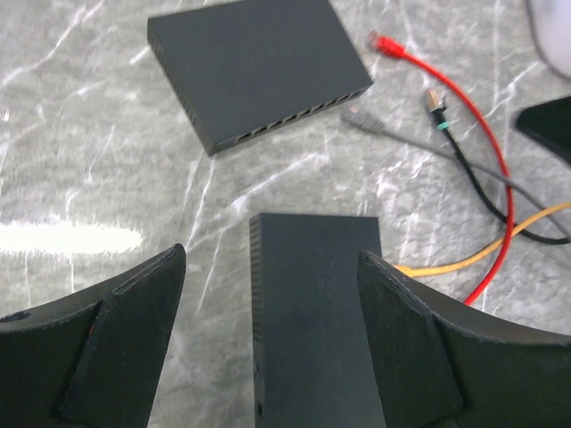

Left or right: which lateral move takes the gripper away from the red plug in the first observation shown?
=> Left
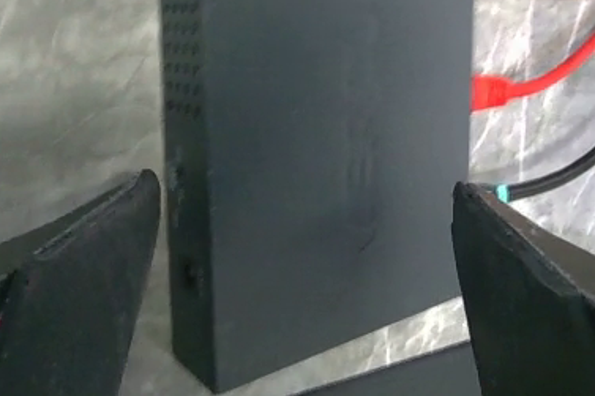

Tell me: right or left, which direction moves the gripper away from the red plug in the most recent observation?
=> Left
